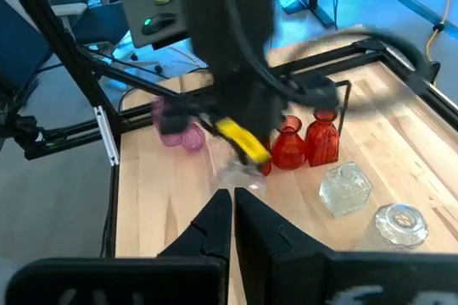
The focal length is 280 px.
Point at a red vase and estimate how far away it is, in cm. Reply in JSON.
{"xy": [322, 134], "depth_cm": 46.6}
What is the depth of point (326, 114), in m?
0.443
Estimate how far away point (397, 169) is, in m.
0.526
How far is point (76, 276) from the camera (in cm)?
3.5
